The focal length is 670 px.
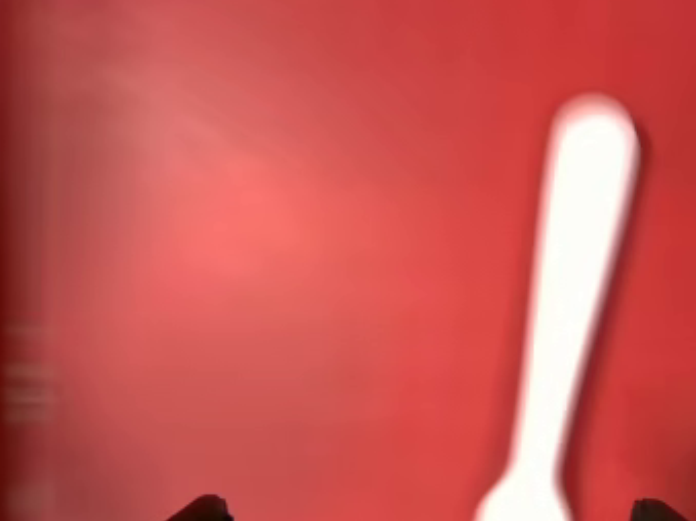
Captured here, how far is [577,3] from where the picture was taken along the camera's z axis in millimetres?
194

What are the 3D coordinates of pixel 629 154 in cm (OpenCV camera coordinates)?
(8.0, -3.0, 18.1)

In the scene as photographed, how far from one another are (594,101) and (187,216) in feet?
0.459

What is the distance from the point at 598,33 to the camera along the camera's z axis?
0.191 m

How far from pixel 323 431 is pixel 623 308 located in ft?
0.337

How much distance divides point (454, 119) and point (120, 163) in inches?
4.81

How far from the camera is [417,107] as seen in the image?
0.210 m

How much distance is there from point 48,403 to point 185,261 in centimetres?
7.8

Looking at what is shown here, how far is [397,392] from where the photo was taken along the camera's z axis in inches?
8.25

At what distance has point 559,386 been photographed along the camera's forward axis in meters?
0.184

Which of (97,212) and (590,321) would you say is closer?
(590,321)

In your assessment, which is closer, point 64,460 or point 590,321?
point 590,321

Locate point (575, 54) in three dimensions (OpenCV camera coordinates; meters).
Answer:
(0.068, -0.061, 0.193)

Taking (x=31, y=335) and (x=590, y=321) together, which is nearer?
(x=590, y=321)

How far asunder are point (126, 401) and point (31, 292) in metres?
0.056

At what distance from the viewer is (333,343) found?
0.218m

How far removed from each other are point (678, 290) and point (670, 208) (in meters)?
0.024

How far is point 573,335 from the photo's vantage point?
182mm

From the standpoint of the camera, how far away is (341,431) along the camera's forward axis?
0.216 m

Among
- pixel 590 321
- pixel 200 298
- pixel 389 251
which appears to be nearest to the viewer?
pixel 590 321

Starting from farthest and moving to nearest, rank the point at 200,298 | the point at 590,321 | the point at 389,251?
the point at 200,298 → the point at 389,251 → the point at 590,321

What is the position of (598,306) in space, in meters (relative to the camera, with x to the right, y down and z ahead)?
(0.072, 0.013, 0.184)

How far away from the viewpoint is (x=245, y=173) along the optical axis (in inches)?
9.12
